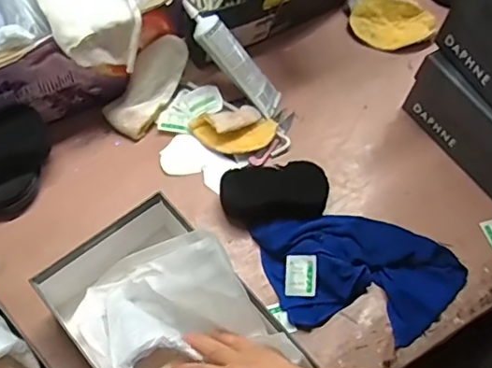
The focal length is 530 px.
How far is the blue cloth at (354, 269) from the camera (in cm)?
59.9
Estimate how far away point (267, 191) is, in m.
0.623
